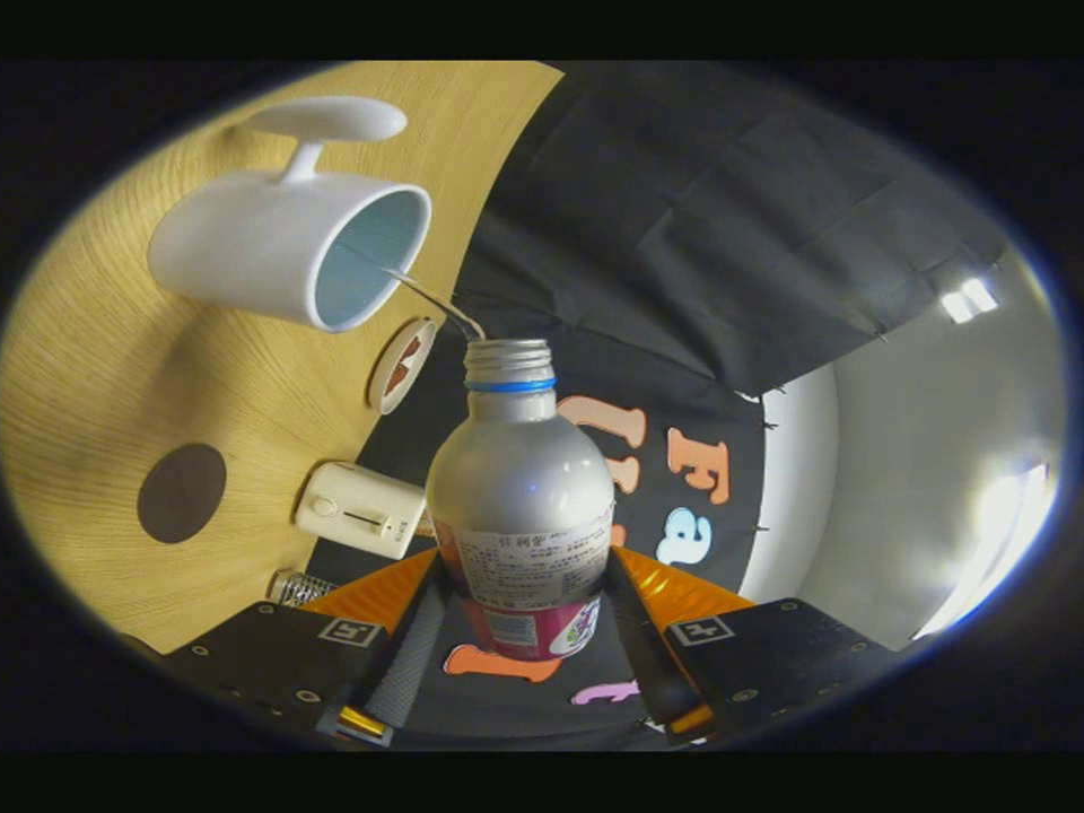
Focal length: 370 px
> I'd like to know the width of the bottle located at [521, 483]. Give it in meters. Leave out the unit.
0.059
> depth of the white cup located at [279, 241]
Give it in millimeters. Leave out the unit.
71
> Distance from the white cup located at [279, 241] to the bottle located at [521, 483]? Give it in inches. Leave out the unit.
4.0
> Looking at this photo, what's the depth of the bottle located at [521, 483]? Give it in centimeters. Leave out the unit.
10.1
